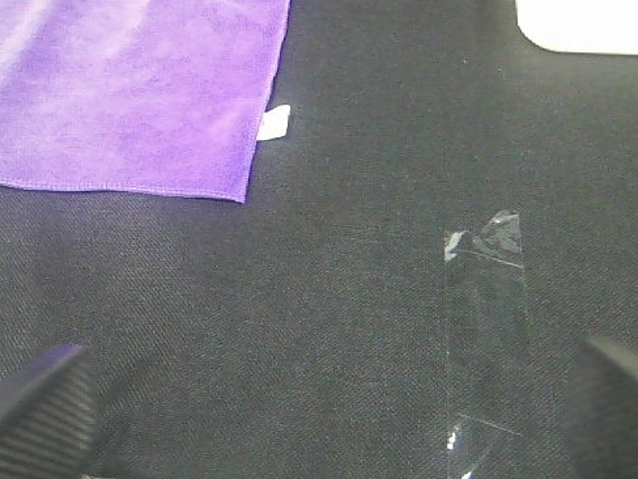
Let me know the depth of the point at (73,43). About 47.8 cm.
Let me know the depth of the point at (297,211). About 39.5 cm.
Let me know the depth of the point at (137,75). About 46.6 cm.
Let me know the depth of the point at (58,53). About 47.7 cm.
